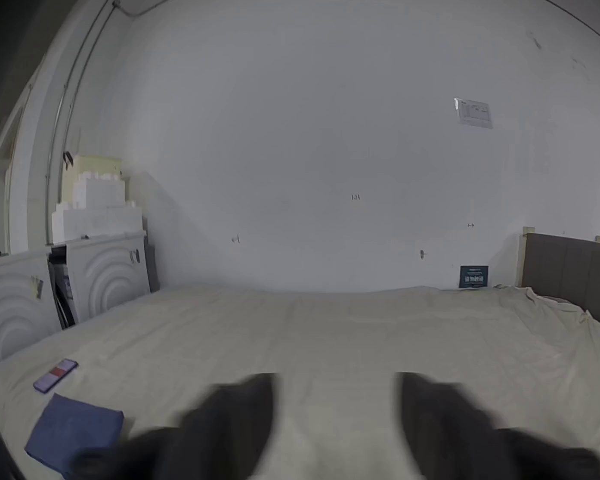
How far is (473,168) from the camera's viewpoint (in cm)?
101.1

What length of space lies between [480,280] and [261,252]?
46.64 inches

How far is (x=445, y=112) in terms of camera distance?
3.342ft

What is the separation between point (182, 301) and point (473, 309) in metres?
1.208

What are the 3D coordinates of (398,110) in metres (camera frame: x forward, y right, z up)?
(1.076, 0.473, 0.678)

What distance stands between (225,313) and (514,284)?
4.854 ft

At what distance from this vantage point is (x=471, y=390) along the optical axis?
0.335 metres

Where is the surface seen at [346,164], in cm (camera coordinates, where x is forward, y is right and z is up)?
(115.5, 21.8, 37.5)

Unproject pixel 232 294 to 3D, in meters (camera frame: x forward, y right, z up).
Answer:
(1.127, -0.327, -0.252)

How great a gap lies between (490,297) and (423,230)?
460mm

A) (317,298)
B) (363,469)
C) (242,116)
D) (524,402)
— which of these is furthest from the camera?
(242,116)

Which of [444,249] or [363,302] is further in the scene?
[444,249]

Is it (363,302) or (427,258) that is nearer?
(363,302)

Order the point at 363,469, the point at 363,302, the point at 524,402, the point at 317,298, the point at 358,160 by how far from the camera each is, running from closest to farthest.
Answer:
the point at 363,469 < the point at 524,402 < the point at 363,302 < the point at 317,298 < the point at 358,160

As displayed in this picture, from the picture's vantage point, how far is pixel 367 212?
45.23 inches

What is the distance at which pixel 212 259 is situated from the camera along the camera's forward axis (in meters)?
1.345

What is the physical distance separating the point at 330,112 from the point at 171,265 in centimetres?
127.5

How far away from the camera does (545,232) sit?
91.3 centimetres

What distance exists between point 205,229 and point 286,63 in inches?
41.27

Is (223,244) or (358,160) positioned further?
(223,244)

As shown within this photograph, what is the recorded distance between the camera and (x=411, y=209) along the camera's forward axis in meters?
1.100

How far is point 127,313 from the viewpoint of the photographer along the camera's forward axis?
2.738 ft

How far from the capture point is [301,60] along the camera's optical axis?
1.159m
